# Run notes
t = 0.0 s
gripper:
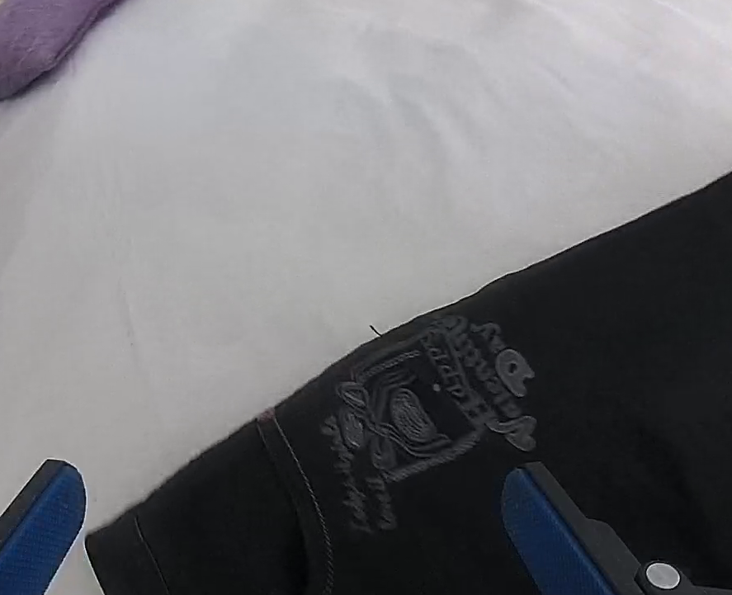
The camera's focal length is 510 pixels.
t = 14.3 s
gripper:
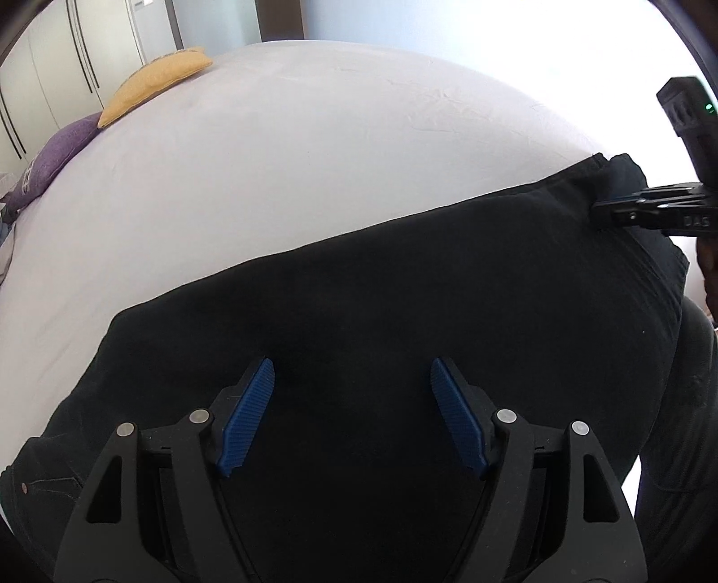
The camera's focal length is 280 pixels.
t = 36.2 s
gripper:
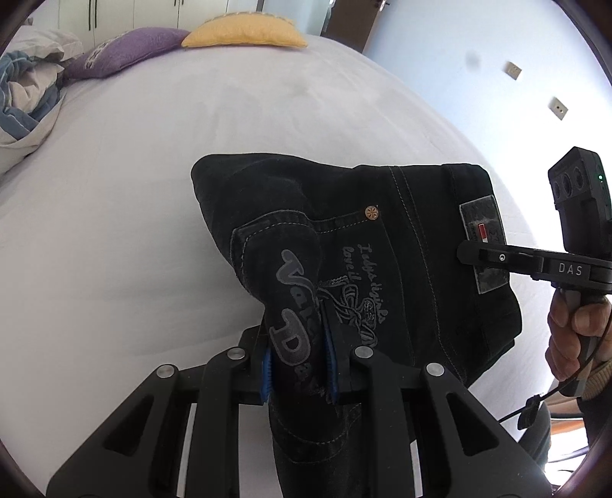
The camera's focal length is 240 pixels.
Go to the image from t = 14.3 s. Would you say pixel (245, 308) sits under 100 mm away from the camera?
No
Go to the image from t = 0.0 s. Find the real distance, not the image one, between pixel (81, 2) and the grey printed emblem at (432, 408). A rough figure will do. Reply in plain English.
Looks like 672 mm.
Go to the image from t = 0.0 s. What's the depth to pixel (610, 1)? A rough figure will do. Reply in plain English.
Its depth is about 396 mm.
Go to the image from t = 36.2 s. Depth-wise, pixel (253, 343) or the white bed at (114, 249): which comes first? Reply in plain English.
Should be pixel (253, 343).
